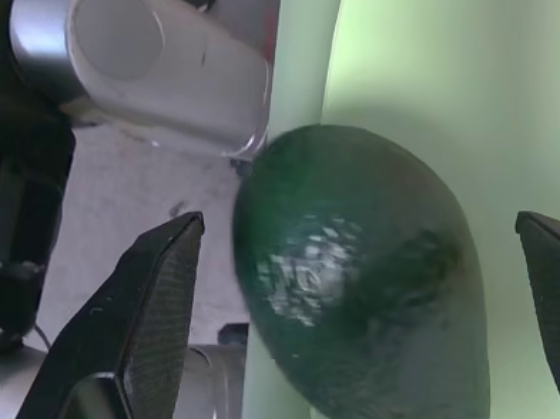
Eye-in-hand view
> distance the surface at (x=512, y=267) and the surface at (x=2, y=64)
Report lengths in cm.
about 28.4 cm
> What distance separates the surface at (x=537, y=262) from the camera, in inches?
about 4.6 in
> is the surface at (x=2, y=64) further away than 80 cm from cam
no
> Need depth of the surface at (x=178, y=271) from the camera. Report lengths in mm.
about 111 mm
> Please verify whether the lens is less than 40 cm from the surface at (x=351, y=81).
yes
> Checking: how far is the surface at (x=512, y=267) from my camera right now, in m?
about 0.151 m
